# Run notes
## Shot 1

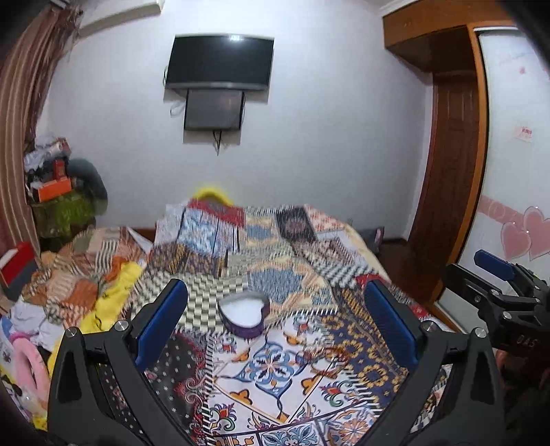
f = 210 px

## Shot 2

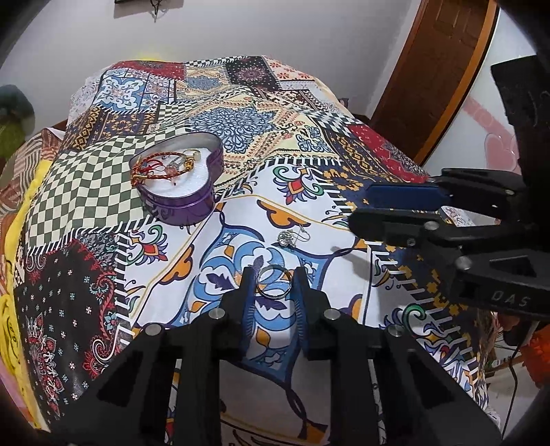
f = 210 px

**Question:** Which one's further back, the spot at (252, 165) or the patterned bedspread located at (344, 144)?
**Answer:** the patterned bedspread located at (344, 144)

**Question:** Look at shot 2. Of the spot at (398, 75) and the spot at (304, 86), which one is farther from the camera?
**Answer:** the spot at (398, 75)

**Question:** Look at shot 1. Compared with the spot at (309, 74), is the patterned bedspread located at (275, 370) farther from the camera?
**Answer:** nope

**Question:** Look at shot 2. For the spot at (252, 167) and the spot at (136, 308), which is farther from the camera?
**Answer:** the spot at (252, 167)

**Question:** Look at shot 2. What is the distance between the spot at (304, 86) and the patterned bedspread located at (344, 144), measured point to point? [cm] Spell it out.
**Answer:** forty-two centimetres

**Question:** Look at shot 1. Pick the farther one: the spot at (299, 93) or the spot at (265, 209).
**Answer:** the spot at (299, 93)

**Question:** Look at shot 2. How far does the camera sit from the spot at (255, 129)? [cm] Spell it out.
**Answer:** twenty-six centimetres

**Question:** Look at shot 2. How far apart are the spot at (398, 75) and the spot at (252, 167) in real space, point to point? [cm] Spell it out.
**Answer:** two hundred eleven centimetres

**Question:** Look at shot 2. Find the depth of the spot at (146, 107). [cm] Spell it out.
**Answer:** thirty-four centimetres

